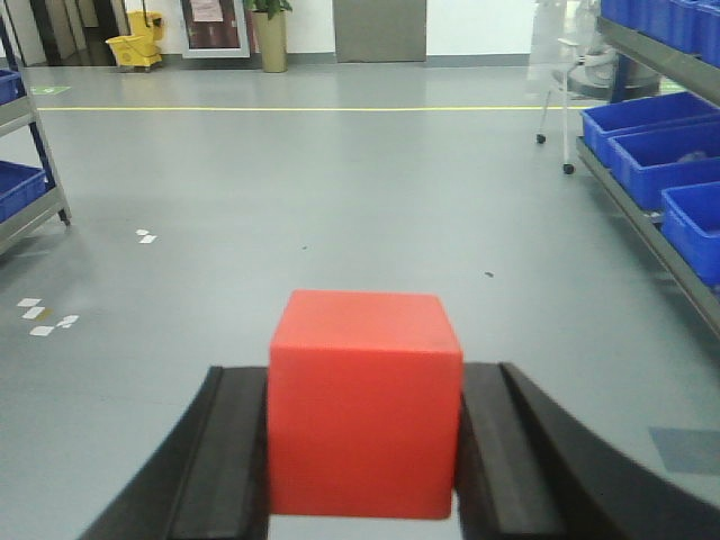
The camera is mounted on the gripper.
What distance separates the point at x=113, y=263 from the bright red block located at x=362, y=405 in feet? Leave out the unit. 7.5
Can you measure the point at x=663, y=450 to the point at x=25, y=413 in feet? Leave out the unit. 5.3
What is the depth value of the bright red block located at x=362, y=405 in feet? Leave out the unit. 0.3
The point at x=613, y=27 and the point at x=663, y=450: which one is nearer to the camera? point at x=663, y=450
